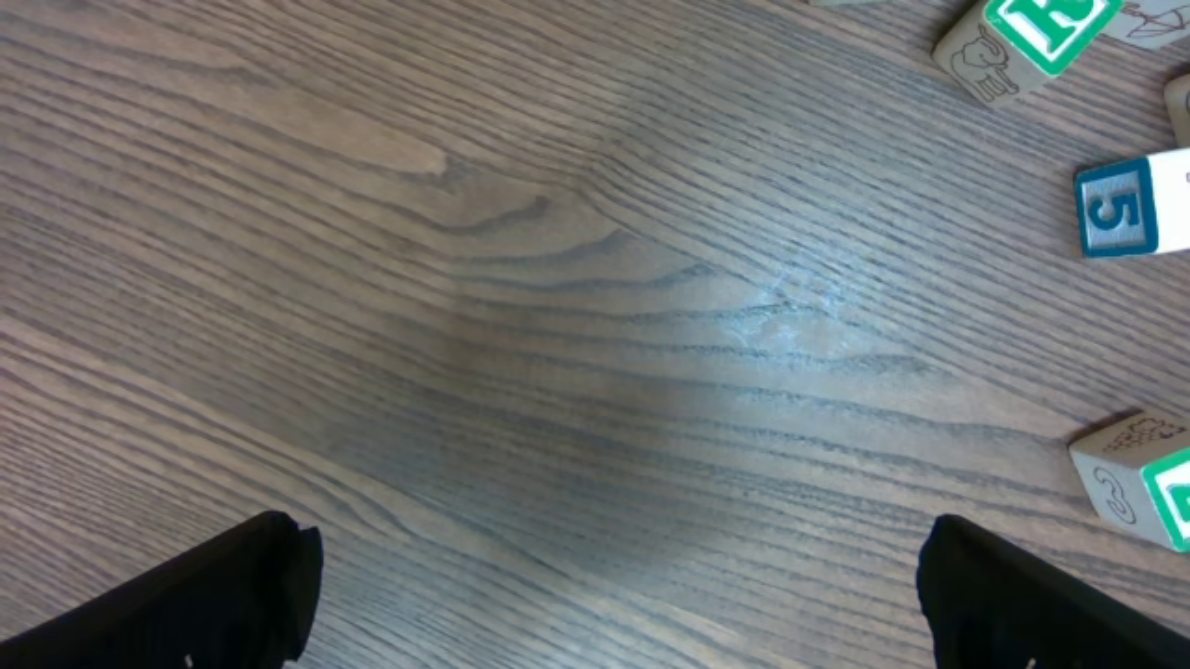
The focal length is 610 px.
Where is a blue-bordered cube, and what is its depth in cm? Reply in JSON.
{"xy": [1129, 194], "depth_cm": 18.6}
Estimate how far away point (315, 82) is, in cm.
22.0
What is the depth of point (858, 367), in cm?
21.6
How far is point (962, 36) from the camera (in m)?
0.19
